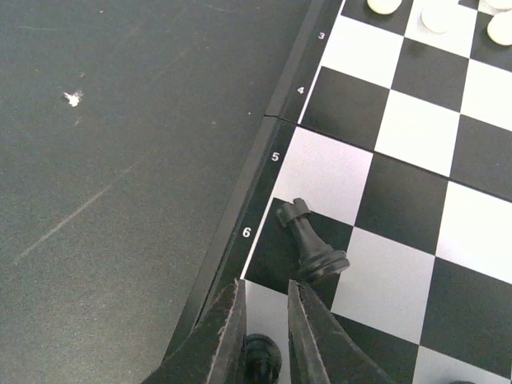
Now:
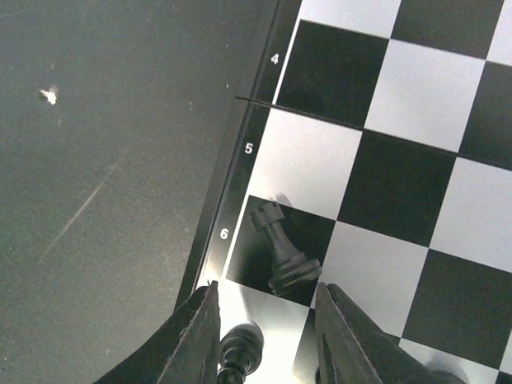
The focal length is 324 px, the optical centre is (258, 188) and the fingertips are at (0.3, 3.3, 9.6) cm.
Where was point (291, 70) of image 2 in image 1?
[313, 100]
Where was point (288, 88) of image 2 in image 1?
[311, 113]
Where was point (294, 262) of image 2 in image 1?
[323, 251]
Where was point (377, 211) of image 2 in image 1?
[388, 220]
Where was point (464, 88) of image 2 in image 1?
[447, 130]
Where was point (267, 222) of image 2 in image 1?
[296, 215]
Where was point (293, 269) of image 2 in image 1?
[322, 256]
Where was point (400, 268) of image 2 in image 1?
[412, 273]
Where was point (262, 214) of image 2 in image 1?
[292, 208]
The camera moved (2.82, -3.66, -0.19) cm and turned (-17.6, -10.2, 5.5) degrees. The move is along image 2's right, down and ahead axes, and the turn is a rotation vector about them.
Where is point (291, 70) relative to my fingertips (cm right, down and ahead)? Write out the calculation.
In image 1: (313, 100)
Lens distortion: small
Corrected for the turn = (313, 100) rotated by (17.6, 10.2, -5.5) degrees = (373, -39)
Disparity in y = -39 - 70 = -109 px
Pixels from centre = -39 - 188 = -227 px
Depth = (focal length * move down - pixels from centre * move ahead) / disparity = (324 * (-3.66) - (-227) * (-0.19)) / (-109) = (-1185.84 - 43.13) / (-109) = -1228.97 / (-109) = 11.3 cm
Right of the camera = (x - centre x) * depth / focal length = (291 - 258) * 11.3 / 324 = 1.2 cm
Down from the camera = (y - centre y) * depth / focal length = (70 - 188) * 11.3 / 324 = -4.1 cm
From the fingertips = (right, down, depth) - fingertips = (1.2, -4.1, 11.3) - (0.3, 3.3, 9.6) = (0.9, -7.4, 1.7) cm
Between the fingers? no
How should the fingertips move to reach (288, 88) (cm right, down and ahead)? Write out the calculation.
In image 1: (311, 113)
Lens distortion: small
Corrected for the turn = (311, 113) rotated by (17.6, 10.2, -5.5) degrees = (371, -20)
Disparity in y = -20 - 88 = -108 px
Pixels from centre = -20 - 188 = -208 px
Depth = (focal length * move down - pixels from centre * move ahead) / disparity = (324 * (-3.66) - (-208) * (-0.19)) / (-108) = (-1185.84 - 39.52) / (-108) = -1225.36 / (-108) = 11.3 cm
Right of the camera = (x - centre x) * depth / focal length = (288 - 258) * 11.3 / 324 = 1.0 cm
Down from the camera = (y - centre y) * depth / focal length = (88 - 188) * 11.3 / 324 = -3.5 cm
From the fingertips = (right, down, depth) - fingertips = (1.0, -3.5, 11.3) - (0.3, 3.3, 9.6) = (0.7, -6.8, 1.7) cm
Between the fingers? no
